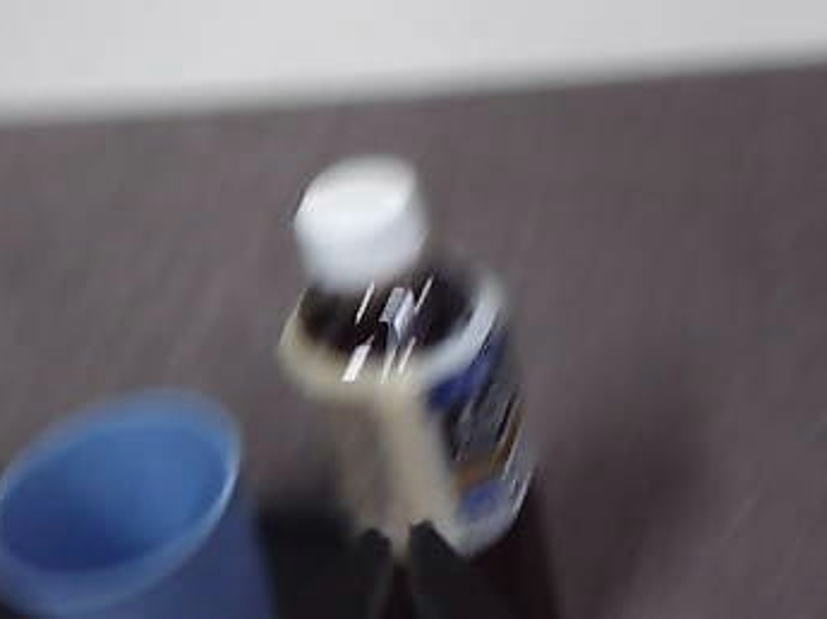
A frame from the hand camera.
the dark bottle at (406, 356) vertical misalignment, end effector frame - Down 3.8 centimetres.
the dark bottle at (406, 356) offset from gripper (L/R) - Right 0.3 centimetres.
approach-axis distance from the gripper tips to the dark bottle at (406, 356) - 14.3 centimetres.
